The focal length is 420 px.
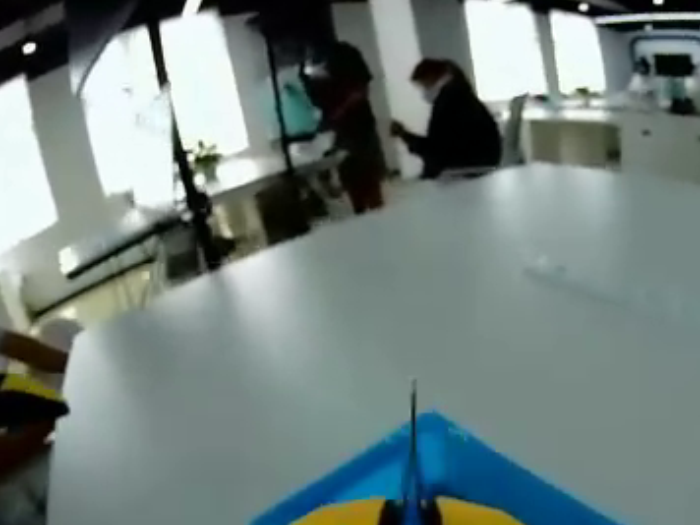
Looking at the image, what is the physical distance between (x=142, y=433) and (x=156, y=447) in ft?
0.10

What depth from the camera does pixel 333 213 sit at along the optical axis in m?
2.67

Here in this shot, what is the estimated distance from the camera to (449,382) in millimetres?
321

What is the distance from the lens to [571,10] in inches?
192.65

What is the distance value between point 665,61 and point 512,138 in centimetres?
412.4

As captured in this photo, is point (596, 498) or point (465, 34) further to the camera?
point (465, 34)

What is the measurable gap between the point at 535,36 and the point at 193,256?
17.857ft

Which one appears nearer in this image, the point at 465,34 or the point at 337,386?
the point at 337,386

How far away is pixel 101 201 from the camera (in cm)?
376.0

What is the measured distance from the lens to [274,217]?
2770 millimetres

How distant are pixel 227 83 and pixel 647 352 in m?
4.55

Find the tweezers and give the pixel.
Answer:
(411, 443)

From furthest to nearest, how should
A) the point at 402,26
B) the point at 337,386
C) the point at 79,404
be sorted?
the point at 402,26, the point at 79,404, the point at 337,386

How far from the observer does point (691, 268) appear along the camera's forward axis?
380mm

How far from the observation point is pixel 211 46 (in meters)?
3.86

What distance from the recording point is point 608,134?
2644 millimetres

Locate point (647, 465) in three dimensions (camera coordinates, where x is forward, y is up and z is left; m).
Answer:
(0.187, -0.125, -0.182)

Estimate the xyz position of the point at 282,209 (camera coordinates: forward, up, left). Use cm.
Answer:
(271.5, 35.1, 45.1)
